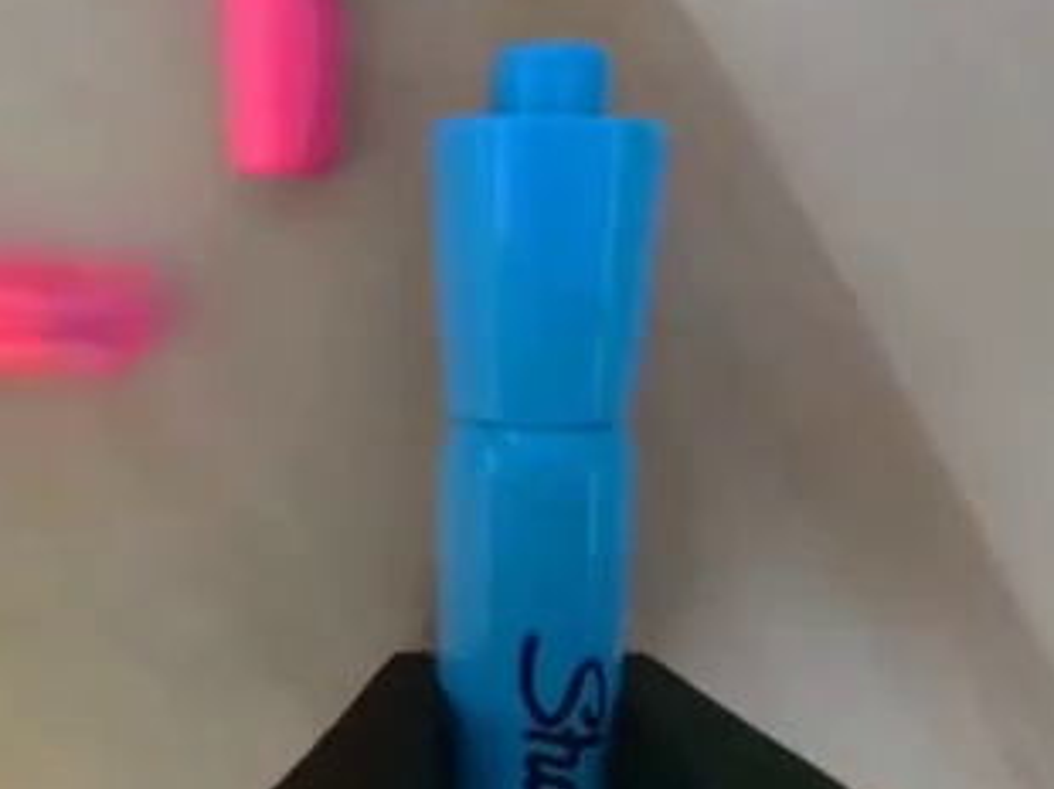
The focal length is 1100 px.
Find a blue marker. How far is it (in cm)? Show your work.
Position in the image: (542, 413)
Endpoints: (439, 582), (630, 585)
Span in the image = sqrt((630 - 439)**2 + (585 - 582)**2) = 191 px
Actual span ~ 1.6 cm
Distance = focal length * actual span / span in the image = 1100 * 1.6 / 191 = 9.2 cm
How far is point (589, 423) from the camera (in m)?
0.086
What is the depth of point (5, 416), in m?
0.103
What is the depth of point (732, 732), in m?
0.086
